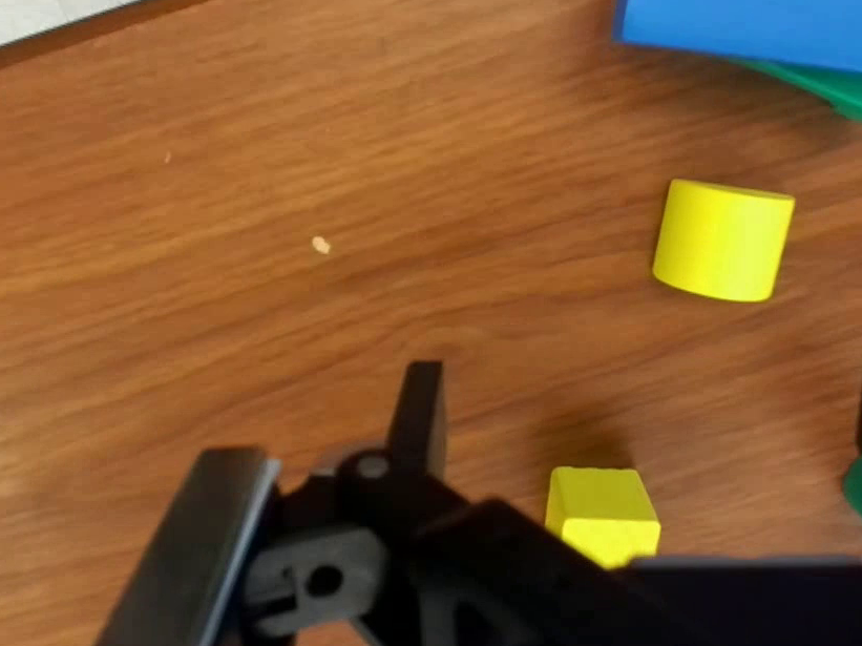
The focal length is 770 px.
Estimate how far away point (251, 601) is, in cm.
9.9
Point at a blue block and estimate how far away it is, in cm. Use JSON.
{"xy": [820, 6], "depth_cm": 16.1}
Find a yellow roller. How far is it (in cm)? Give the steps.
Position in the image: (722, 243)
Edges: (660, 227), (783, 253)
Apparent size = √((783 - 660)² + (253 - 227)²) = 126 px
Actual size ≈ 3.4 cm
Distance = focal length · actual size / apparent size = 770 · 3.4 / 126 = 20.8 cm
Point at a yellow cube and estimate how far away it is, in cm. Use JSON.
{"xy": [598, 509], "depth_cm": 21.7}
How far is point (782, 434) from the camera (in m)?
0.25
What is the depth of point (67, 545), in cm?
24.7
